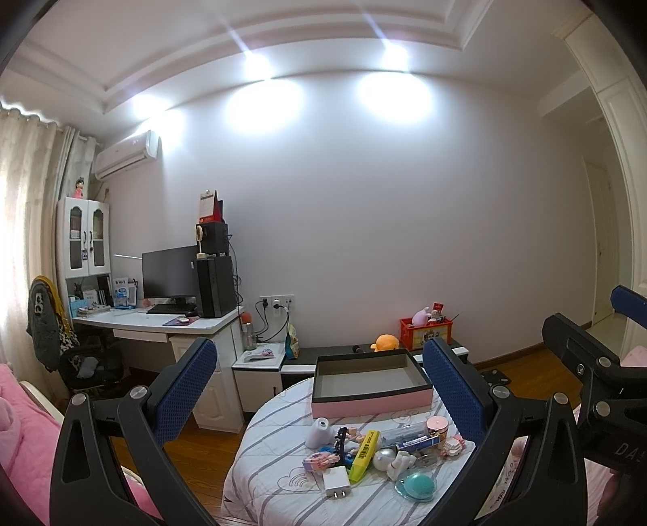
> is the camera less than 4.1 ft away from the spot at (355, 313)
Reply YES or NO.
NO
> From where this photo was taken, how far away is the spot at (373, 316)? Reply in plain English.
Its depth is about 5.4 ft.
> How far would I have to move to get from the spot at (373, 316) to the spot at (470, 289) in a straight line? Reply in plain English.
Straight line: 2.6 ft.
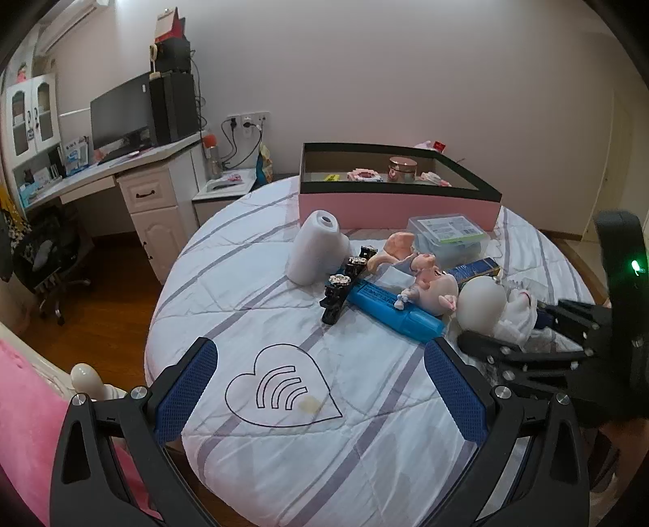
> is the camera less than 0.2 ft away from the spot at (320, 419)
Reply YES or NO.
NO
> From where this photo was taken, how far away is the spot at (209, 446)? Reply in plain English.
Its depth is about 0.4 ft.
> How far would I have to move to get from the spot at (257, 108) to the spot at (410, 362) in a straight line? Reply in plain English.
Straight line: 4.6 ft.
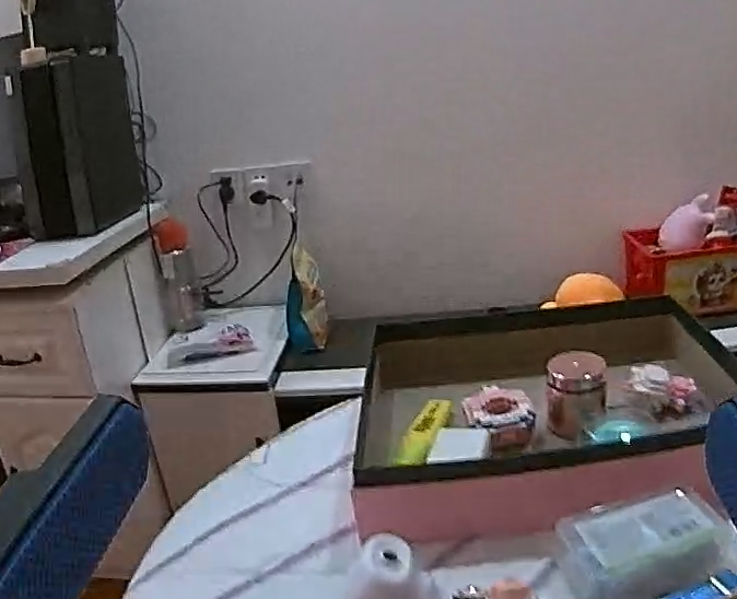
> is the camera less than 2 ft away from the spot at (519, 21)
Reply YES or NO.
NO
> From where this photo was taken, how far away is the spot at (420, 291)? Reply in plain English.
Its depth is about 5.3 ft.
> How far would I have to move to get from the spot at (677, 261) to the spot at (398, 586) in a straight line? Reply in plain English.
Straight line: 4.0 ft.
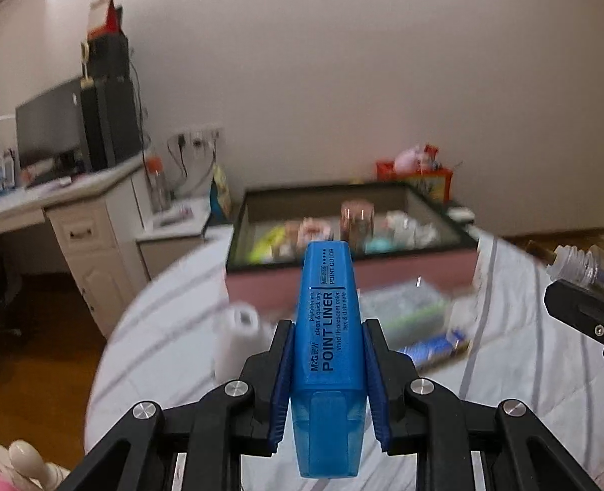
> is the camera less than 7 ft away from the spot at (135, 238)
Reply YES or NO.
YES
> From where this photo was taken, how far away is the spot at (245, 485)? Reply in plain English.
Its depth is about 0.5 ft.
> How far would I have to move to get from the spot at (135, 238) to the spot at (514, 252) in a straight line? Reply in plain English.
Straight line: 4.1 ft.
